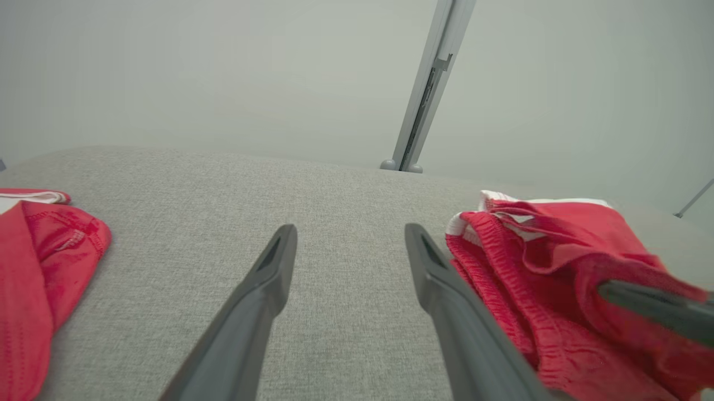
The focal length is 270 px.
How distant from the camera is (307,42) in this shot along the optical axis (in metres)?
0.55

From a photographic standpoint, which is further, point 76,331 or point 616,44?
point 616,44

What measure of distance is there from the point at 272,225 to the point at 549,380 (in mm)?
214

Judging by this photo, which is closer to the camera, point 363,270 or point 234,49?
point 363,270

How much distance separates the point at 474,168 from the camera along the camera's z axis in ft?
2.49

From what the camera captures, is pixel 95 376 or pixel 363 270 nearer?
pixel 95 376

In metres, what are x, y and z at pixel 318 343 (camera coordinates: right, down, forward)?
(-0.023, 0.077, 0.159)

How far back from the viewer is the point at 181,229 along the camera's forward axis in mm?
214

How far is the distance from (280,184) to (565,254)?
0.847 feet

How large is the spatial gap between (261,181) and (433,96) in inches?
19.65

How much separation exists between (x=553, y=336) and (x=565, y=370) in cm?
1.7

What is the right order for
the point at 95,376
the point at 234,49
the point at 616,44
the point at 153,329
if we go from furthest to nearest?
the point at 616,44, the point at 234,49, the point at 153,329, the point at 95,376

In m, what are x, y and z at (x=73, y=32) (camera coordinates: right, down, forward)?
(-0.543, -0.345, 0.481)

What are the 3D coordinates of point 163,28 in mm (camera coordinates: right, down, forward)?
(-371, -353, 499)

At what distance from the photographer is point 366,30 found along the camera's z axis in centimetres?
54.3

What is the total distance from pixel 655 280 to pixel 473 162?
2.200ft

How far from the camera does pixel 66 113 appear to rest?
565 mm

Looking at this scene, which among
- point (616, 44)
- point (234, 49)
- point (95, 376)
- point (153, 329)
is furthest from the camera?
point (616, 44)

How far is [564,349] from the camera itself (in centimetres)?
14.2

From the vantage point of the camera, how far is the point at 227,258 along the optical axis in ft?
0.65

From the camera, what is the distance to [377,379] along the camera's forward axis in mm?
150

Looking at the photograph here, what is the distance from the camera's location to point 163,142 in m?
0.63

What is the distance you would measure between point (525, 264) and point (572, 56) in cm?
70.1
